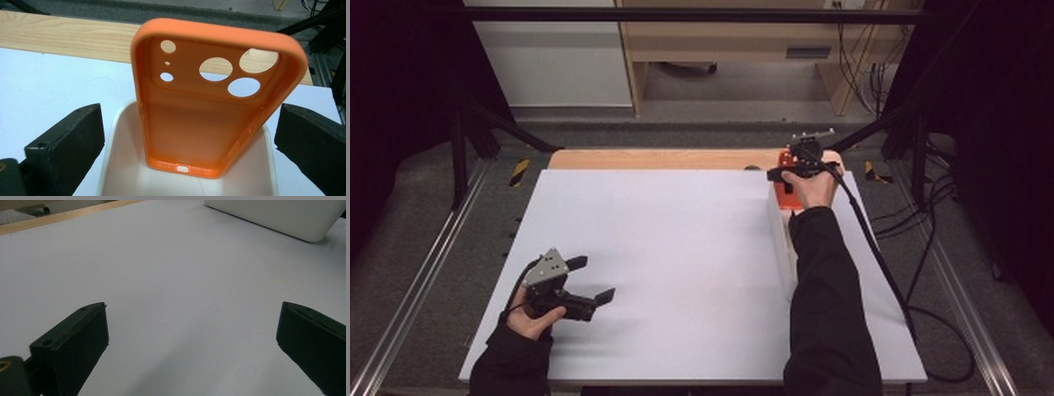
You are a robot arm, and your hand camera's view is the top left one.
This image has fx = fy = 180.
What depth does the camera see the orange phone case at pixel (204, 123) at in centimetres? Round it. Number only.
12
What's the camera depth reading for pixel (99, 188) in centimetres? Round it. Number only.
9
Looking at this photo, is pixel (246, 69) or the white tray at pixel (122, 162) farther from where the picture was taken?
pixel (246, 69)
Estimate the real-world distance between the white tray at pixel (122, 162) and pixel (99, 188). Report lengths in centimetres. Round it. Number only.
3
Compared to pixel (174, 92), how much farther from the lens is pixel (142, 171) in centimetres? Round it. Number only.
8
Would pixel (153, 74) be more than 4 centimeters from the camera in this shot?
yes
